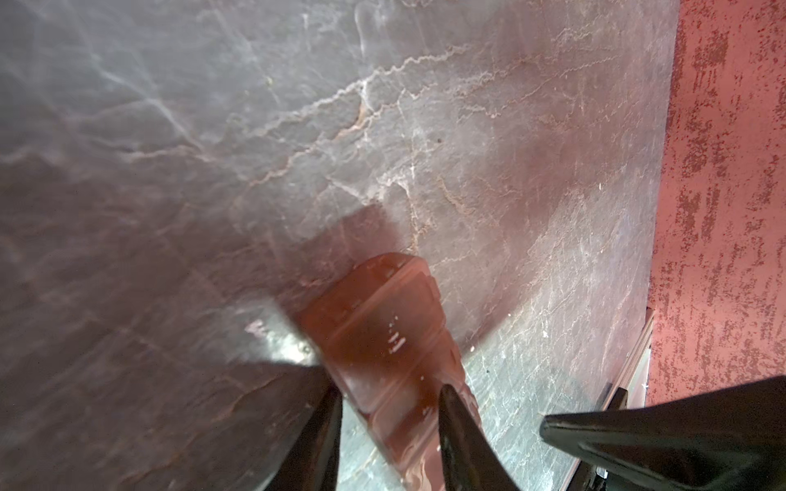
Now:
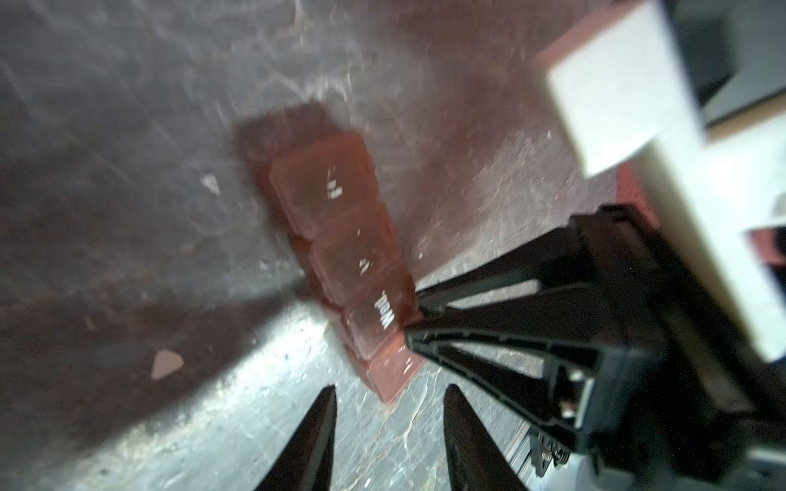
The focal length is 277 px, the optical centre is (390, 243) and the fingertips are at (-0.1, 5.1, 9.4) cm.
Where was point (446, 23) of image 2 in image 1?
[513, 86]
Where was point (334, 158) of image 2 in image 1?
[396, 305]
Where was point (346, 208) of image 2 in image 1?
[409, 361]
